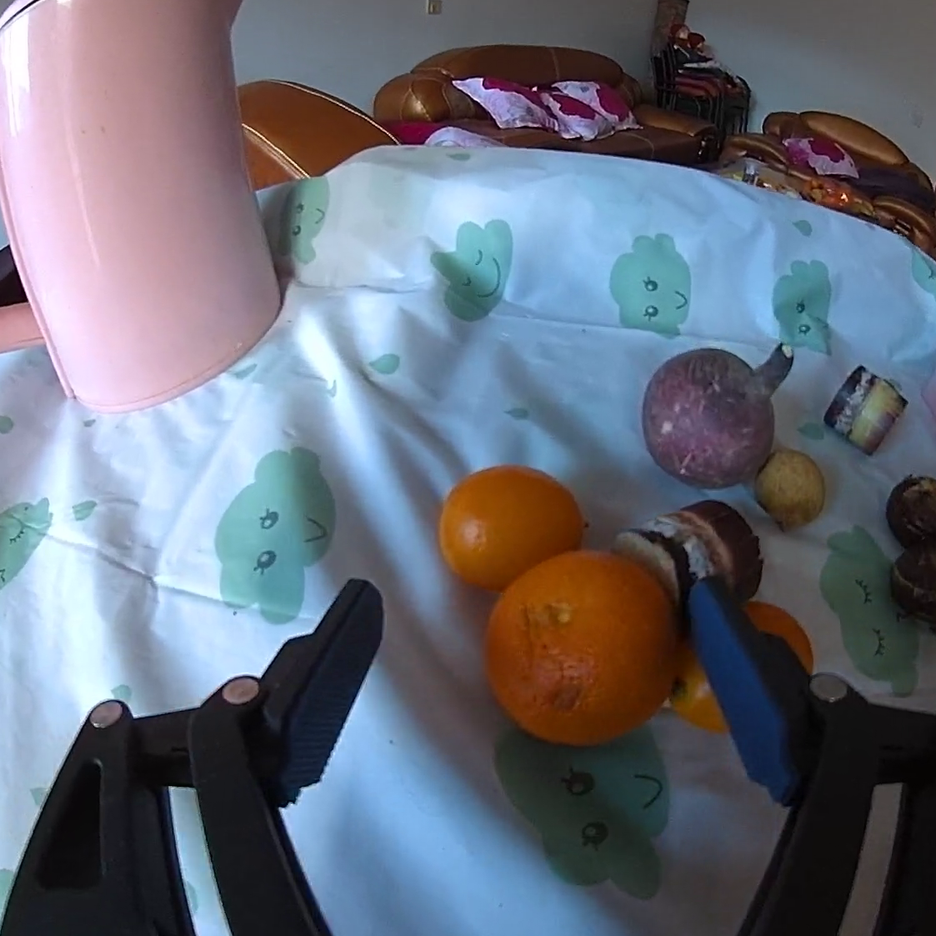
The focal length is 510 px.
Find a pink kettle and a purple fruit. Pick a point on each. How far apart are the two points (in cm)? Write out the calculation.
Pink kettle: pixel (113, 312), depth ≈ 16.2 cm
Purple fruit: pixel (706, 406), depth ≈ 15.5 cm
Offset across the image ≈ 24.4 cm
Depth offset = 16.2 - 15.5 = 0.7 cm
Total distance = √(offset across the image² + depth offset²) = √(24.4² + 0.7²) = 24.4 cm
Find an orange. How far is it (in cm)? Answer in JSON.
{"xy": [581, 635], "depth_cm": 10.1}
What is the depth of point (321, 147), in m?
0.839
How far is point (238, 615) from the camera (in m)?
0.126
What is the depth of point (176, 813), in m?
0.083
